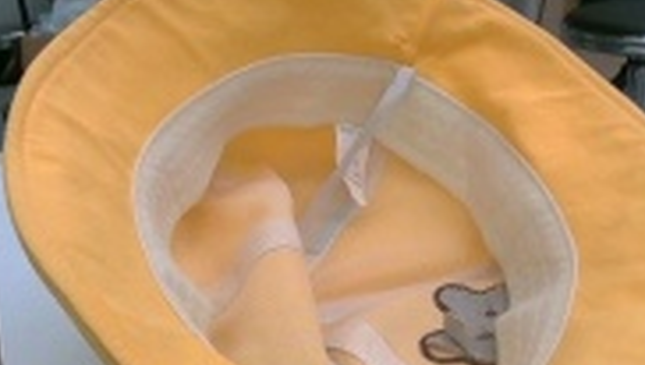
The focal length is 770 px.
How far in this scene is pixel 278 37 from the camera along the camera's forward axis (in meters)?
0.284

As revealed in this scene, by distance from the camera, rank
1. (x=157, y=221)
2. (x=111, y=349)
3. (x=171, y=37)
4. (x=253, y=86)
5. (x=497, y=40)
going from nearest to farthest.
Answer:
(x=111, y=349)
(x=157, y=221)
(x=171, y=37)
(x=253, y=86)
(x=497, y=40)

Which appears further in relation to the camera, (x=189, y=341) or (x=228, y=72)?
(x=228, y=72)

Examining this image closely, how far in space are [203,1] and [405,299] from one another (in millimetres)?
127

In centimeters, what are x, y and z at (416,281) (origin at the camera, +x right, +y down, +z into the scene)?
(3.5, 3.8, 29.5)

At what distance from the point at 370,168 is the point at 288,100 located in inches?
1.79

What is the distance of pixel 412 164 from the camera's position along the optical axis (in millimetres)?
315

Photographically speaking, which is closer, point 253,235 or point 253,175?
point 253,235

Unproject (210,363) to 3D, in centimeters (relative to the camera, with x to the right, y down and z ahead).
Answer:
(-2.5, 4.0, 16.5)

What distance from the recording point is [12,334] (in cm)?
28.7

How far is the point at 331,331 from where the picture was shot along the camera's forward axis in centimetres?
25.5

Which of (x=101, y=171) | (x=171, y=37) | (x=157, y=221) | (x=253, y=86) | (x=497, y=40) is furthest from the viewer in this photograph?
(x=497, y=40)

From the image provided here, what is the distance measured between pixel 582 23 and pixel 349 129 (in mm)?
1379

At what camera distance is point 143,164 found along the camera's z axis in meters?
0.234

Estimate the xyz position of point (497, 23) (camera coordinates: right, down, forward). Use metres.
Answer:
(0.067, -0.061, 0.308)

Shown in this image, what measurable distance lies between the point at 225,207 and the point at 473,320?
0.310 feet

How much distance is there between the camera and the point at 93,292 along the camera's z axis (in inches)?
6.37

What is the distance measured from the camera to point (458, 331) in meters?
0.263

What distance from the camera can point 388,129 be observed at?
1.026ft

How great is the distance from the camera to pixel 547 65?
0.299m

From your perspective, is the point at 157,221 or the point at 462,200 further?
the point at 462,200

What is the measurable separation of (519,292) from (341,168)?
89 millimetres

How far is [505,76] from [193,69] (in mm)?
119
